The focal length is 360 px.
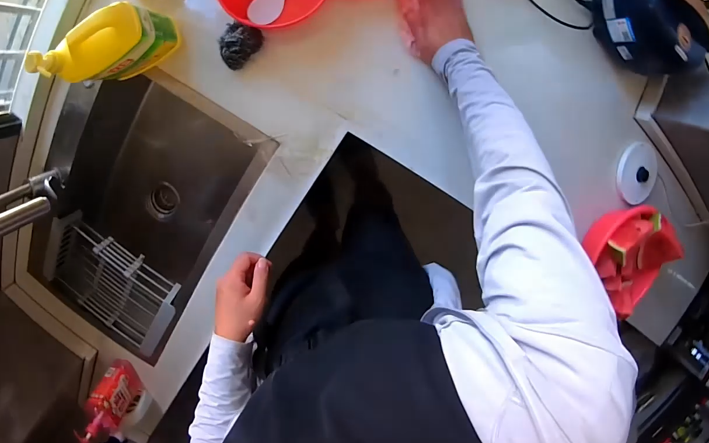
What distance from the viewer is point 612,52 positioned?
20.73 inches

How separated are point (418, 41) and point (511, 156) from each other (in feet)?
0.86

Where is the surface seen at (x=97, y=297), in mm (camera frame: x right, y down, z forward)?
(-665, 223, 755)

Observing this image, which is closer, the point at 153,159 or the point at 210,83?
the point at 210,83

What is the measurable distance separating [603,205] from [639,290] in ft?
0.87

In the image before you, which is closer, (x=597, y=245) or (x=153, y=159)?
(x=597, y=245)

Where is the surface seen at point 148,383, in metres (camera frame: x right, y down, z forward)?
(-0.557, 0.472, 0.812)

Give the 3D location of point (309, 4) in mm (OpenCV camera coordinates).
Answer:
(-70, -353, 509)

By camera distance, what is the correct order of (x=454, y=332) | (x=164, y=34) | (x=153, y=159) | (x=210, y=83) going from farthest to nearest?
(x=153, y=159)
(x=210, y=83)
(x=164, y=34)
(x=454, y=332)

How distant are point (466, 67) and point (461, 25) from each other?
0.306ft

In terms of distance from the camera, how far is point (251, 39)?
0.47 metres

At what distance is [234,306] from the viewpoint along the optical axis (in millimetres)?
470

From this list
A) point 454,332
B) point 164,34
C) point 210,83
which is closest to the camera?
point 454,332

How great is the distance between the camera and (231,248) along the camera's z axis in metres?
0.65

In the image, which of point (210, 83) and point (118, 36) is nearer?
point (118, 36)

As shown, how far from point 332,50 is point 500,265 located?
1.423 feet

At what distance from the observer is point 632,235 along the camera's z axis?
1.879 feet

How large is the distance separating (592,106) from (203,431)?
89.4 centimetres

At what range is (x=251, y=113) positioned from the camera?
0.58 meters

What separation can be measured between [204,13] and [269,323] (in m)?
0.59

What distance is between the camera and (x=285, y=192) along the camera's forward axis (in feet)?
2.04

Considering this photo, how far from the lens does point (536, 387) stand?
0.711 ft

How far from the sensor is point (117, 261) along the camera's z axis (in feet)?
2.28
